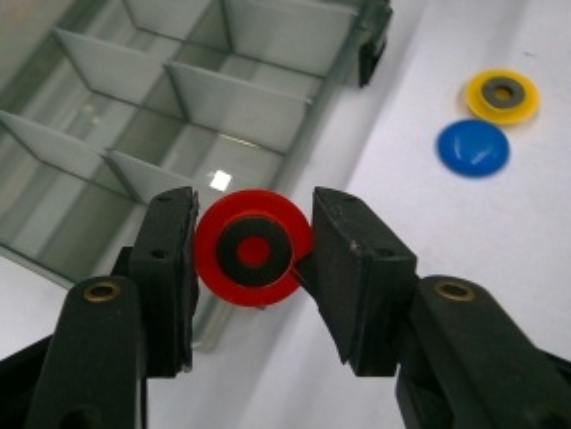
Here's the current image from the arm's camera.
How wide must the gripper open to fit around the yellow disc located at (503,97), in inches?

Close to 1.1 inches.

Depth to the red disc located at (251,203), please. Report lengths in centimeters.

Around 9.8 centimeters.

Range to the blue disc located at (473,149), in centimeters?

18.3 centimeters or so.

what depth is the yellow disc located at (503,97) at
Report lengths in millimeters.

Roughly 191 millimeters from the viewpoint.

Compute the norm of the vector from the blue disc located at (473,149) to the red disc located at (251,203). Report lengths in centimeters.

13.3 centimeters

